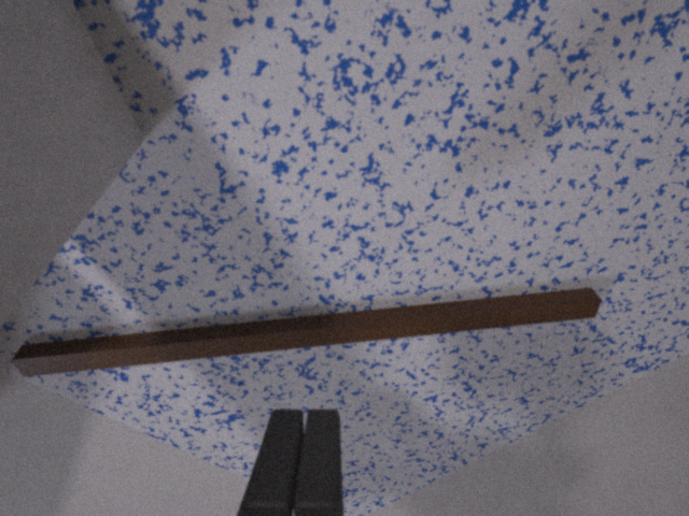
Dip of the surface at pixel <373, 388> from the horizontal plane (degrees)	0
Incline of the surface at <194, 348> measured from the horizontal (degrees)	0
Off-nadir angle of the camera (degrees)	36
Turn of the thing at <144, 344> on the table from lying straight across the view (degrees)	3
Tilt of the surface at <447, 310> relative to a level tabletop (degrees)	88
